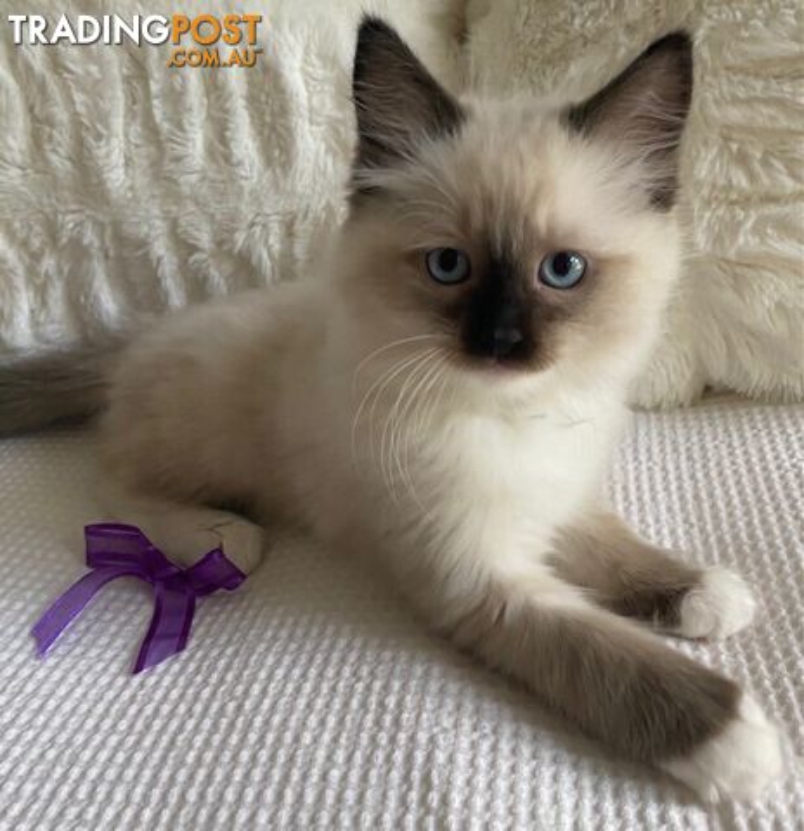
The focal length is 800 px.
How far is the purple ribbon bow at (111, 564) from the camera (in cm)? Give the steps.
Edges: (37, 652), (245, 575)
Real size: about 7.1 cm
Size in the image = sqrt((245 - 37)^2 + (652 - 575)^2) = 222 px
Distance from the camera = focal length * real size / size in the image = 800 * 7.1 / 222 = 25.6 cm
